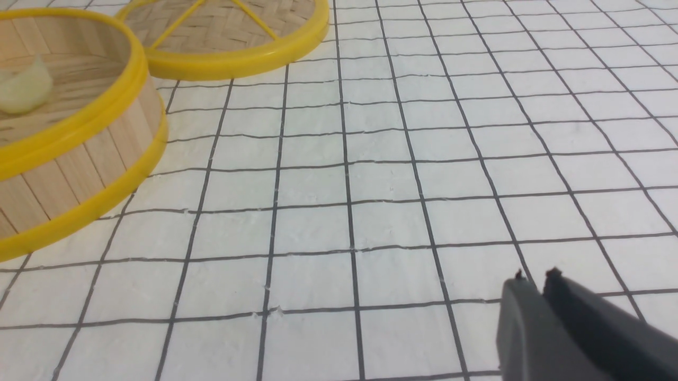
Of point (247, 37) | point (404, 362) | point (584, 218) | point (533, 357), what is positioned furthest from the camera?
point (247, 37)

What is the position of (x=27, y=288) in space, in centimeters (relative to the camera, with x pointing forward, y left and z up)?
(26.5, 17.7, -4.9)

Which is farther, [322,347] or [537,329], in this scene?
[322,347]

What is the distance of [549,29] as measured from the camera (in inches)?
19.06

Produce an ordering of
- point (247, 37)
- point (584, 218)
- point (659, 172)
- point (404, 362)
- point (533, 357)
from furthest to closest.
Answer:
point (247, 37), point (659, 172), point (584, 218), point (404, 362), point (533, 357)

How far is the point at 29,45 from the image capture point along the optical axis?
403mm

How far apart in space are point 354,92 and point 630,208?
0.221m

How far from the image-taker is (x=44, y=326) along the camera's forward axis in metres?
0.247

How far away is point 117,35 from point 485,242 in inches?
12.19

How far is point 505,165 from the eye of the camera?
1.083ft

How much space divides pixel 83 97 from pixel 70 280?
15.9 cm

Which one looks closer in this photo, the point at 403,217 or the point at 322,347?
the point at 322,347

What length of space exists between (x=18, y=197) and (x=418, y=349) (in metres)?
0.230

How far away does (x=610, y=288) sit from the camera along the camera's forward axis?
25.4 centimetres

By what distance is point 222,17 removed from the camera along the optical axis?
17.67 inches

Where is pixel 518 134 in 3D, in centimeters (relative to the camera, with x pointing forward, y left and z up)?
(35.5, -12.5, 4.8)

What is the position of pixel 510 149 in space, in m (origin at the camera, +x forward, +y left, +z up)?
(0.342, -0.115, 0.035)

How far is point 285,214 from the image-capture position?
302mm

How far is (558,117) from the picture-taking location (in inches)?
14.57

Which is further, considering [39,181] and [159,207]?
[159,207]

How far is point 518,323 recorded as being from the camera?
91 mm

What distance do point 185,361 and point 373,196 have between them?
147mm

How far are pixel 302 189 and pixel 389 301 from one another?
4.06 inches
